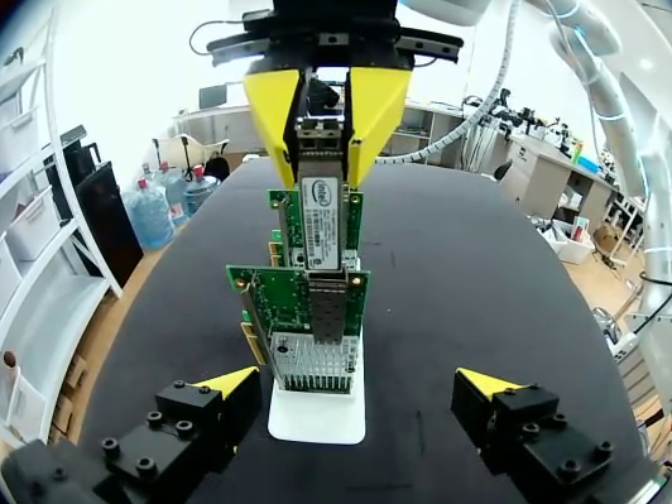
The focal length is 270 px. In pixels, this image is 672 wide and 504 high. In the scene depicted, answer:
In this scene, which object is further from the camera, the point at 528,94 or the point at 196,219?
the point at 528,94

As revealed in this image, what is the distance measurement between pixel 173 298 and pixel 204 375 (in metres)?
0.123

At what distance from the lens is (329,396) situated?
0.204m

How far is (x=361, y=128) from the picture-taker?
9.1 centimetres

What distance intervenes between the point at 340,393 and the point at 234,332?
0.448 ft

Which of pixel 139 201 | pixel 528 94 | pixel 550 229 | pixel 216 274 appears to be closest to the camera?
pixel 216 274

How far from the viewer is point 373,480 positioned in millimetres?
147

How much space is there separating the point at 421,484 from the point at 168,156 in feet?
7.695

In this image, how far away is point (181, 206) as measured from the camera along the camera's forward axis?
1719mm

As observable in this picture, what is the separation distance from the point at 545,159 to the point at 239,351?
6.806 feet

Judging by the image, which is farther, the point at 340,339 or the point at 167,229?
the point at 167,229

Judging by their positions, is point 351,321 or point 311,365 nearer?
point 351,321

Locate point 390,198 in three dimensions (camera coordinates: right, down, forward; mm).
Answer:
(104, -103, 495)

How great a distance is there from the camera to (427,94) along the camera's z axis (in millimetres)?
2345

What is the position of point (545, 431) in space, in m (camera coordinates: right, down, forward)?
(0.061, 0.052, 0.046)

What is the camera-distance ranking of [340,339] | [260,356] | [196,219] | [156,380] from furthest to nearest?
[196,219] > [156,380] > [260,356] > [340,339]

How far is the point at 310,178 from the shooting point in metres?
0.085

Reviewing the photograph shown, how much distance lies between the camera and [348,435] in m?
0.177

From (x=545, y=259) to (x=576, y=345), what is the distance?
0.191m

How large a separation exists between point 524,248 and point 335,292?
0.451m

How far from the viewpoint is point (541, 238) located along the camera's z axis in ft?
1.404

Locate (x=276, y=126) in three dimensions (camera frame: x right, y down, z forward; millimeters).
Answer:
(-25, -51, 97)

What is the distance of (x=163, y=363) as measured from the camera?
0.716 feet
